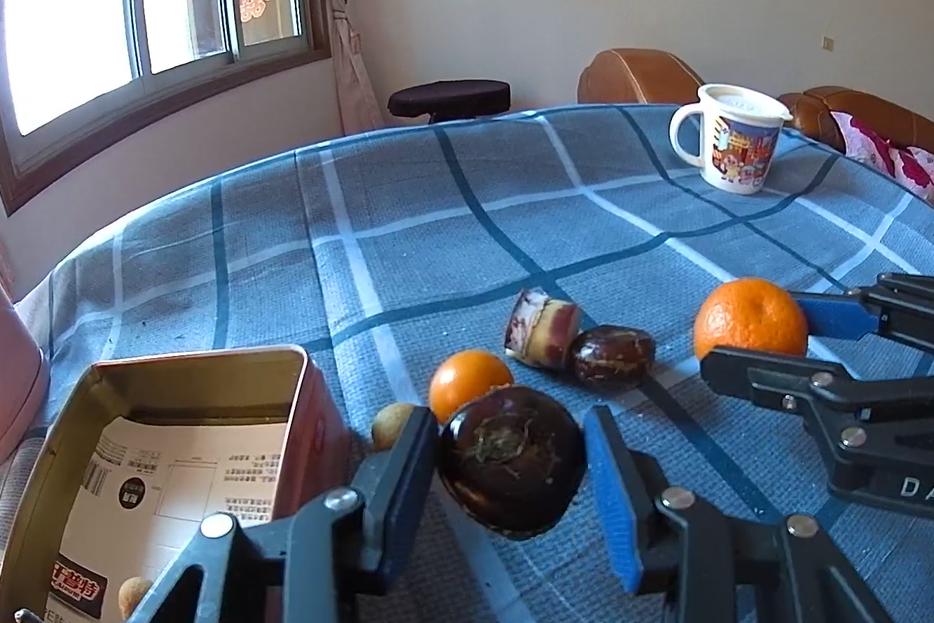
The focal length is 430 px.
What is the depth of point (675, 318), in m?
0.236
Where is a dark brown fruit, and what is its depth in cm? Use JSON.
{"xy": [610, 357], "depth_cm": 17.9}
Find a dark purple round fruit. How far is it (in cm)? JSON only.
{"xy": [512, 460], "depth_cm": 10.9}
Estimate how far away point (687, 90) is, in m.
1.144
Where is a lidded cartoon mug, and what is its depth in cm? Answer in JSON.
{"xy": [736, 148], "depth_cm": 35.9}
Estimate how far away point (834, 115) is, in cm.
171.5
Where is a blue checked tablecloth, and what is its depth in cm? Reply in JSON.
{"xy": [452, 222], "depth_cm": 32.6}
